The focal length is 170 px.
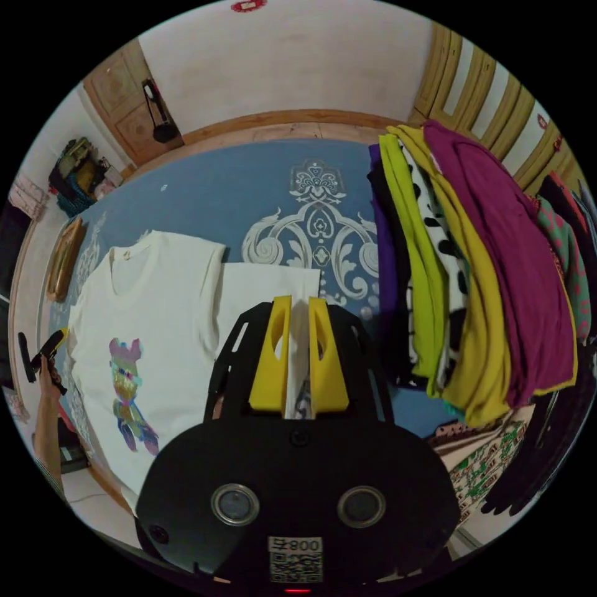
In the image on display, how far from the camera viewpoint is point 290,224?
1.062 ft

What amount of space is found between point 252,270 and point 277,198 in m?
0.18

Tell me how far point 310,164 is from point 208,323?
44.1cm

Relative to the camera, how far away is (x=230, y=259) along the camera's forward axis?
31.3 cm

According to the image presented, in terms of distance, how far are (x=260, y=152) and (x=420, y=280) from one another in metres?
0.53

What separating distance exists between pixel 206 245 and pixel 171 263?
0.10 metres

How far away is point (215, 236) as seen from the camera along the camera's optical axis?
0.33 metres

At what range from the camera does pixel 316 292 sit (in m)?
0.29

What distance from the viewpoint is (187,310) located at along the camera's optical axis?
294mm

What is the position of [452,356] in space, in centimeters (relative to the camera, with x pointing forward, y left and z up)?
(11.8, -13.9, -4.8)

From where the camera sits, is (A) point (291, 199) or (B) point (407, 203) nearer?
(B) point (407, 203)

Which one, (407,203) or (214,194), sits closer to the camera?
(407,203)

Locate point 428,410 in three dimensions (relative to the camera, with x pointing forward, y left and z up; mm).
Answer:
(233, -238, -197)

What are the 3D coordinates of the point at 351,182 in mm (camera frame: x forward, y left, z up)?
(343, -120, 287)

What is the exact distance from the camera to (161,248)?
325 millimetres

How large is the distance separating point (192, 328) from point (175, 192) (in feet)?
1.36

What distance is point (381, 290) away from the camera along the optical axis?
27.5cm

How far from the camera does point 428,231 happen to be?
16.5cm

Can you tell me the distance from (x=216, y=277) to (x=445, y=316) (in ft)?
1.15

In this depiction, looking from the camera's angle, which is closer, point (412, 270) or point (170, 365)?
point (412, 270)

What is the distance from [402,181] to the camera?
19.5 cm
